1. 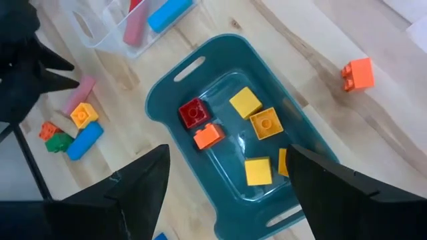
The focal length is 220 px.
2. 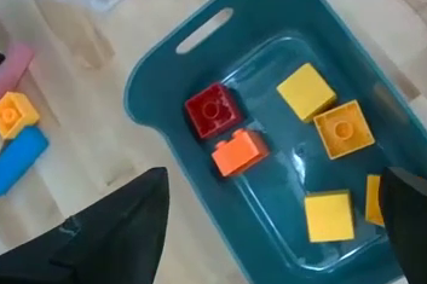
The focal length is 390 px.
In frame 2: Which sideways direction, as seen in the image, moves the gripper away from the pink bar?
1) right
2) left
1)
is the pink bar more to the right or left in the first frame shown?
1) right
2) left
2)
